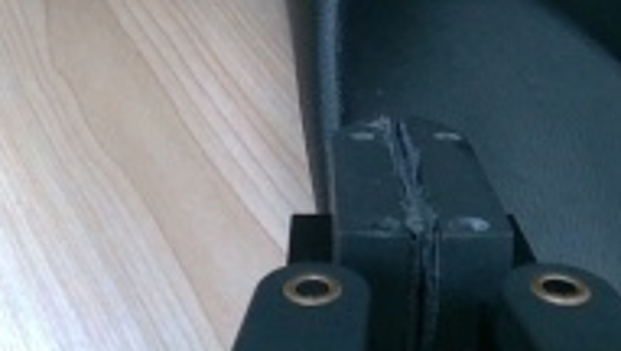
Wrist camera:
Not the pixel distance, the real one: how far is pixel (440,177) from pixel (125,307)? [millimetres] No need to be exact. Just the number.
108
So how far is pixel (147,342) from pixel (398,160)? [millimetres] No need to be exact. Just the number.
96
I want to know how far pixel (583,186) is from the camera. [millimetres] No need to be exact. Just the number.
159
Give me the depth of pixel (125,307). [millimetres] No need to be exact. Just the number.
172
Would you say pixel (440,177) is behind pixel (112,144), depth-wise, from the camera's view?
no
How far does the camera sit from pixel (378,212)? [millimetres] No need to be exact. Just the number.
82
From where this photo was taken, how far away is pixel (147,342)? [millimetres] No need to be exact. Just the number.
168
